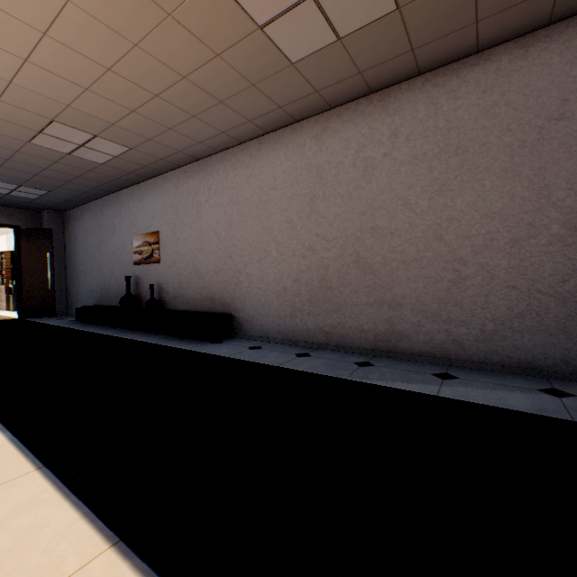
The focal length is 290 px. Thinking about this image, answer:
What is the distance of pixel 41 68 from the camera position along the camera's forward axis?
2811 mm

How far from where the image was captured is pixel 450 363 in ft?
9.62

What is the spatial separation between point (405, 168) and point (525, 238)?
52.1 inches

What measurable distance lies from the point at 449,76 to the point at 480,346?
8.81ft

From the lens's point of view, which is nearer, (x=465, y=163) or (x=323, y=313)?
(x=465, y=163)

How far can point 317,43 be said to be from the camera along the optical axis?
2.58 m

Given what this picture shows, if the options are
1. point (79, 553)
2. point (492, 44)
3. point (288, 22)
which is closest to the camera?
point (79, 553)

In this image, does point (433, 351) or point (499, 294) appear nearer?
point (499, 294)

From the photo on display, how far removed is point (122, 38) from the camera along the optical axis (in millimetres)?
2479

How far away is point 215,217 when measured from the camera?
4805 millimetres

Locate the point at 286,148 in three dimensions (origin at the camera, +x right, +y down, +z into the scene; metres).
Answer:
(-0.03, -1.93, 3.97)

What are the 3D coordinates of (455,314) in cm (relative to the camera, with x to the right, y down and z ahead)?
(168, 26, 290)

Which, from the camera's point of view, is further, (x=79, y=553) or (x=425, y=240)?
(x=425, y=240)

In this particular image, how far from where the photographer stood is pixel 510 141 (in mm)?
2613

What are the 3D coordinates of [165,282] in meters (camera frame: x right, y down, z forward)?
(-2.42, -0.12, 5.67)

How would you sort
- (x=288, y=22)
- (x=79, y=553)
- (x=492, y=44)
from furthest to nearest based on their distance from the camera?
(x=492, y=44) > (x=288, y=22) > (x=79, y=553)

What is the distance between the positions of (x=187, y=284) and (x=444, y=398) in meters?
4.43

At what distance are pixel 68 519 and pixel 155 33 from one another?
131 inches

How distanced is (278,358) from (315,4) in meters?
3.20

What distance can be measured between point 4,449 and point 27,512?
0.69m

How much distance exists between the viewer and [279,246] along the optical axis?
4.09 metres

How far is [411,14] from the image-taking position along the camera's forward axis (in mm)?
2312

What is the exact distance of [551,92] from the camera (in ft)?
8.04
